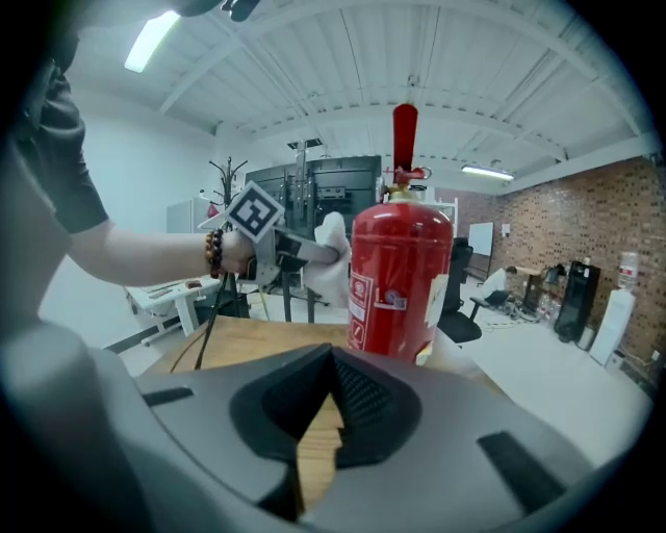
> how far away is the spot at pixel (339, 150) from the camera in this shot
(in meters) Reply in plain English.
The range from the camera to the spot at pixel (339, 150) is 2.879 m.
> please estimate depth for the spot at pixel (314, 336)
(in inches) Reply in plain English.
Along the camera's viewing axis, the spot at pixel (314, 336) is 21.0 in out.
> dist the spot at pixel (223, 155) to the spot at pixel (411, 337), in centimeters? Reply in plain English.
A string stretched from the spot at pixel (223, 155) to the spot at pixel (411, 337) would measure 295.1 cm.
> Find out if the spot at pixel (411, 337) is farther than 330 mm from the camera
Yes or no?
No
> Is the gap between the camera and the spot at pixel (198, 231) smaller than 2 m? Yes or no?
Yes
